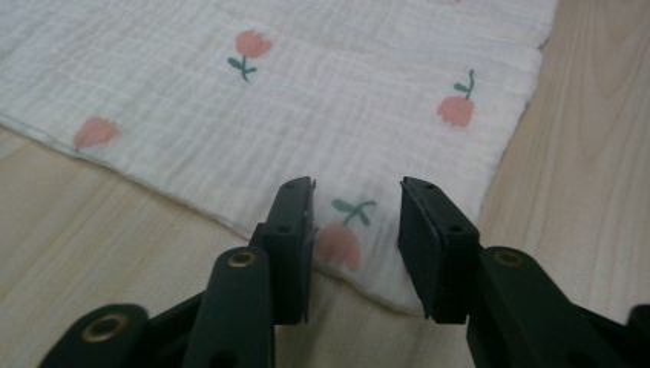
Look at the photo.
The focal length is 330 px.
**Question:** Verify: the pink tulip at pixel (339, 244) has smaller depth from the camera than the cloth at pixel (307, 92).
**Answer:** yes

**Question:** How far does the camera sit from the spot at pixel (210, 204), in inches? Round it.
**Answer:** 4

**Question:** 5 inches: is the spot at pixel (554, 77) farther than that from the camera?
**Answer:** yes

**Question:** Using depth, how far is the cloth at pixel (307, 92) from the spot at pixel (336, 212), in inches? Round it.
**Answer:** 2

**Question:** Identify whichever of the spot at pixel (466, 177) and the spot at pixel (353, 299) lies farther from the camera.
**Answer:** spot at pixel (466, 177)

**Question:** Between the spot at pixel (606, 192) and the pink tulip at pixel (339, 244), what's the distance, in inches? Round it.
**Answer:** 4

